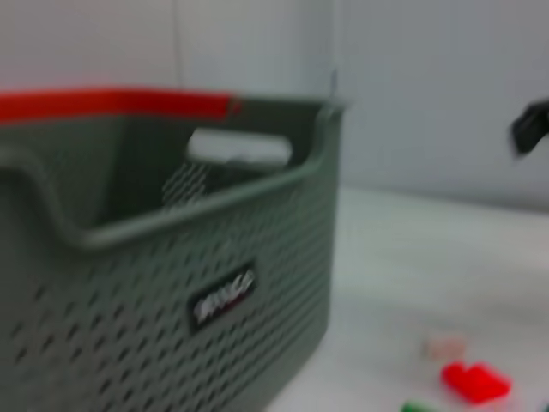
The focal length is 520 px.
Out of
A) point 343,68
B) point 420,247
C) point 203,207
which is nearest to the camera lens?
point 203,207

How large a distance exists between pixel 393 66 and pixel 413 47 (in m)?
0.041

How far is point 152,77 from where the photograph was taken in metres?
0.547

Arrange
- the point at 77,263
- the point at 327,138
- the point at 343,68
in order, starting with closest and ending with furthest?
the point at 77,263, the point at 327,138, the point at 343,68

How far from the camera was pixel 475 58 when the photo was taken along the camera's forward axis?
786 millimetres

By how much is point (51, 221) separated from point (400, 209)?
2.188ft

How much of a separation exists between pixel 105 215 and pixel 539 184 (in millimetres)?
634

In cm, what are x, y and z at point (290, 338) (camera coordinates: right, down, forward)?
(1.4, 8.5, 34.5)

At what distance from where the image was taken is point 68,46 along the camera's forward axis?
464 mm

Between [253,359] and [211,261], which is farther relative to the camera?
[253,359]

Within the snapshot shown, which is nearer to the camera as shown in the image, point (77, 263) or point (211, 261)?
point (77, 263)

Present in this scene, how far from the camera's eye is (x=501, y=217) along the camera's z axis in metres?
0.749

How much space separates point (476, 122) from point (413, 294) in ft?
1.353

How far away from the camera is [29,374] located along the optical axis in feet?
0.617

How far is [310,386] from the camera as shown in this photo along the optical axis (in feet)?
1.200

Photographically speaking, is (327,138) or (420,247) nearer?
(327,138)

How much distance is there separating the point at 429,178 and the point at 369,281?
389 mm

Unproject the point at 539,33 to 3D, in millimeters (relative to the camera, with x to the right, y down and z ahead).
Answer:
(379, -247, 740)

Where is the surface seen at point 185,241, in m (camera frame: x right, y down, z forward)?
(-0.038, 0.015, 0.239)

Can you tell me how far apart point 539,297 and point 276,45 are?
1.493ft

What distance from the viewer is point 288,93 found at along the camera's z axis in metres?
0.768

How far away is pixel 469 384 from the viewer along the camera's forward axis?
35.0 centimetres

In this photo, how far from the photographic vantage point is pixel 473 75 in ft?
2.602
